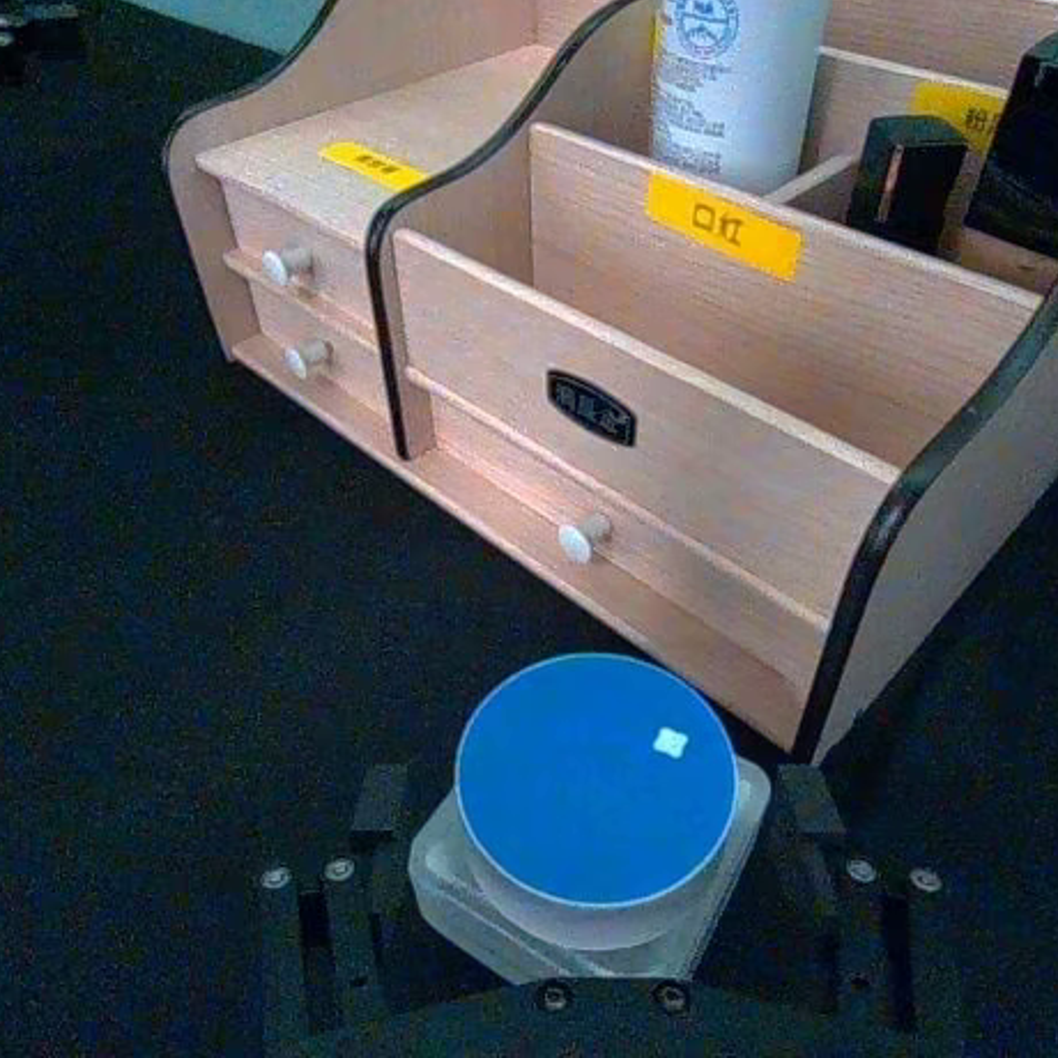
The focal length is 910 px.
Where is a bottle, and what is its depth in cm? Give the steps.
Pixel: (744, 12)
Edge pixels: (659, 60), (813, 75)
Span in the image = sqrt((813 - 659)**2 + (75 - 60)**2) = 155 px
Real span ~ 4.2 cm
Distance = focal length * real span / span in the image = 910 * 4.2 / 155 = 24.7 cm
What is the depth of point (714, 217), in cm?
24.5
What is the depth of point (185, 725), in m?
0.248
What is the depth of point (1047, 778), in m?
0.228
